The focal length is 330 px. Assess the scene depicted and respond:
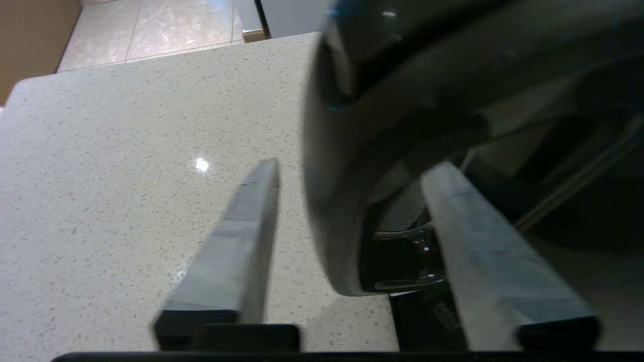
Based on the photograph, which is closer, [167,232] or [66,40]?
[167,232]

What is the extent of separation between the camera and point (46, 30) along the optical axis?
5.236ft

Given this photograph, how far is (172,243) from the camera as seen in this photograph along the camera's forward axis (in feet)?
0.994

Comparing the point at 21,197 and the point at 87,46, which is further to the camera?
the point at 87,46

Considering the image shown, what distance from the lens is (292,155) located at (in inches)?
13.13

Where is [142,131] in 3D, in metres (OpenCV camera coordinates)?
(-0.207, -0.060, 0.375)

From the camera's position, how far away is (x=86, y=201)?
13.35 inches

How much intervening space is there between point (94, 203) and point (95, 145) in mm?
79

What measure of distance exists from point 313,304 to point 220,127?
0.712 feet

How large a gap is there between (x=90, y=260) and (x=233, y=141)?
17.8 centimetres

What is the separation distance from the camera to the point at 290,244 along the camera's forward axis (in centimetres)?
28.9

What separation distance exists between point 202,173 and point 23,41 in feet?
5.743

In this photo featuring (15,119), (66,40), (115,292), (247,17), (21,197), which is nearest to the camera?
(115,292)

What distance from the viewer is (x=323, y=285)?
26.8 cm

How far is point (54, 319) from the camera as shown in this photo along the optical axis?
0.922 feet

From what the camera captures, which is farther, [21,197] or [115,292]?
[21,197]

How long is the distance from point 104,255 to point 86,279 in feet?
0.081

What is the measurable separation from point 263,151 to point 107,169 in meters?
0.176

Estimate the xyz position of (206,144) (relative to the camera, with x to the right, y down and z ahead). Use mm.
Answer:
(-126, -43, 354)

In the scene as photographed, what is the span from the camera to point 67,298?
11.39 inches

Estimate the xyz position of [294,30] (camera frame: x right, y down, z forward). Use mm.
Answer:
(-125, -692, 1475)

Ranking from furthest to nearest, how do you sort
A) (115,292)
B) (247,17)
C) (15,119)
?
1. (247,17)
2. (15,119)
3. (115,292)

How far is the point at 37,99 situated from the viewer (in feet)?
1.397
